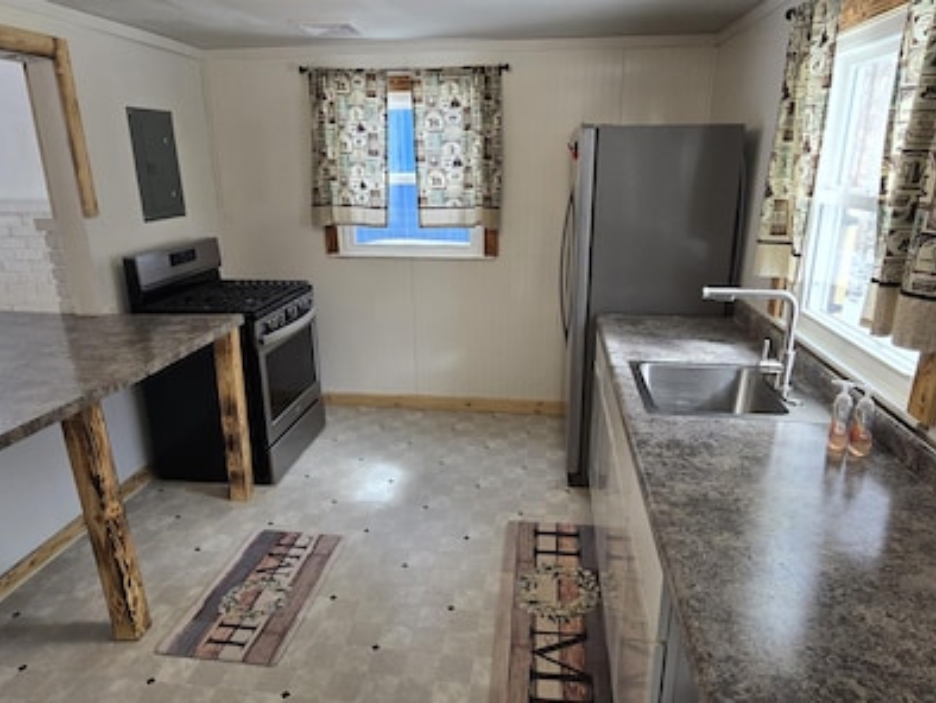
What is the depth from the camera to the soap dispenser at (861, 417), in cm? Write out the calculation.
Opposite edges: (863, 389), (859, 457)
Actual size parallel to the image plane: about 16.6 cm
Size in pixels = sqrt((863 - 859)^2 + (457 - 389)^2) = 68 px
Focal length: about 620 px
Distance = focal length * actual size / size in pixels = 620 * 16.6 / 68 = 151.4 cm
